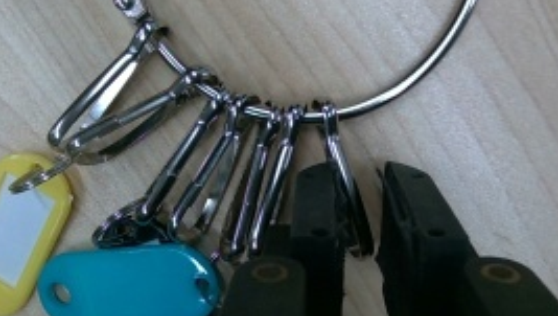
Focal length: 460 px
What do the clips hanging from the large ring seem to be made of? They seem to be made of shiny metal.
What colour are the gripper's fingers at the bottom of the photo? Black
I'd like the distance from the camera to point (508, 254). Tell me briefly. The distance from the camera to point (508, 254) is 0.109 metres.
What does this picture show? A large metal ring holding several clips and a couple of coloured plastic tags lies on a pale wood-grain surface, with a gripper's two fingers reaching in from the bottom.
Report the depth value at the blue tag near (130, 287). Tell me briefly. The distance from the camera to the blue tag near (130, 287) is 0.113 metres.
